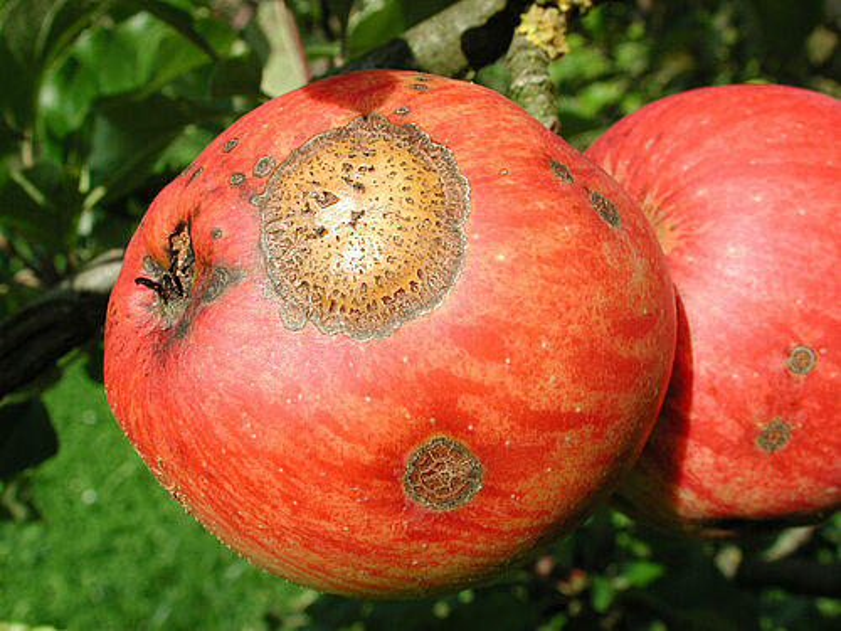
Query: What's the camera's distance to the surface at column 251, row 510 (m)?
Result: 0.161 m or so.
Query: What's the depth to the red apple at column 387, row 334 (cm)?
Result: Its depth is about 15.2 cm.
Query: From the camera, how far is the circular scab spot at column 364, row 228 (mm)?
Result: I'd estimate 155 mm.
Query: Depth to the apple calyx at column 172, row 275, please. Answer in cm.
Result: Approximately 17.3 cm.
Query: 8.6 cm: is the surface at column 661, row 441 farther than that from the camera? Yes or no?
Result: Yes
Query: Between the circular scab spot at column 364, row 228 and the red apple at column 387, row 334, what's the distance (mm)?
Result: Best guess: 14 mm.
